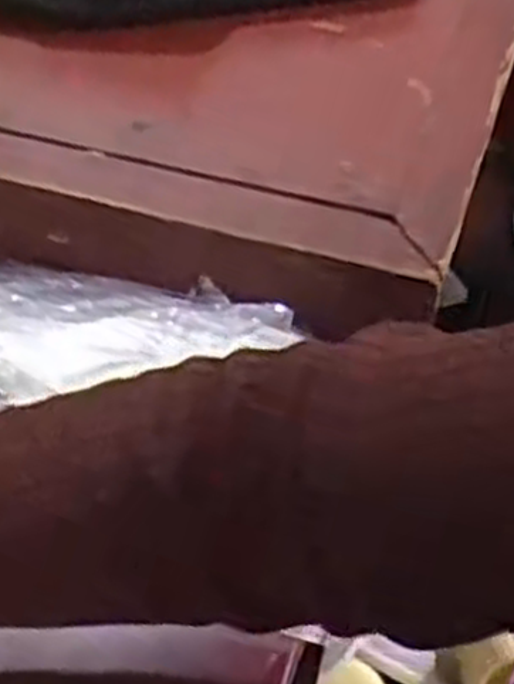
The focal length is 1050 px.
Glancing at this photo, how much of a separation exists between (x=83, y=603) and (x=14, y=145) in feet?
0.86

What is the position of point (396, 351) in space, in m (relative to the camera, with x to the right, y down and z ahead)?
(0.040, 0.003, 0.310)

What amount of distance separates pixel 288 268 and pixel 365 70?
186 mm

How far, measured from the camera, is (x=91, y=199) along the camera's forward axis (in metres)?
0.50

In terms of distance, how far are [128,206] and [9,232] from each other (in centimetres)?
7.1

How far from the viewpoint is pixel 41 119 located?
0.54 metres

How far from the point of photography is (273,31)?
0.61 meters

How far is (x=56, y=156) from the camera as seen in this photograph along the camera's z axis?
1.696 ft

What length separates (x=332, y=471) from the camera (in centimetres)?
31.6

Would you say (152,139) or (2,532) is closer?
(2,532)

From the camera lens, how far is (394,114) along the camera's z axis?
65.9cm

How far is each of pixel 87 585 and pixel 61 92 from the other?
30.2cm

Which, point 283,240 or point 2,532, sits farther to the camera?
point 283,240

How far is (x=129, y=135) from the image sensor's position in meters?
0.53

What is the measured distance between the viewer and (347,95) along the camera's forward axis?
64.8 cm

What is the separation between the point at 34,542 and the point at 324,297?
20.9 cm

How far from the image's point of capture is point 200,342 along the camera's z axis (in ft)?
1.50

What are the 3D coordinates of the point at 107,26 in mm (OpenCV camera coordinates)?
(-88, -183, 615)

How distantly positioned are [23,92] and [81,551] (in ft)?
0.98

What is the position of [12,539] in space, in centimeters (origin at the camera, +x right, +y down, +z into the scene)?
(-8.2, 6.6, 34.1)
